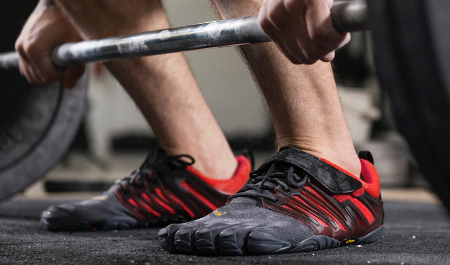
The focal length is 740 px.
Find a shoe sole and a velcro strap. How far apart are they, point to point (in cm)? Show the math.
Shoe sole: at (251, 243), depth ≈ 79.5 cm
Velcro strap: at (316, 169), depth ≈ 86.6 cm
Gap in the image plane ≈ 10.8 cm
Depth gap = 86.6 - 79.5 = 7.1 cm
Distance = sqrt(gap in the image plane^2 + depth gap^2) = sqrt(10.8^2 + 7.1^2) = 12.9 cm
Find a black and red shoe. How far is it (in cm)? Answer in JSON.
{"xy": [288, 211], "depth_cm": 85.1}
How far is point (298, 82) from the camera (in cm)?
87.6
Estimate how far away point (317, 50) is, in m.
0.750
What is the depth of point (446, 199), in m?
0.651
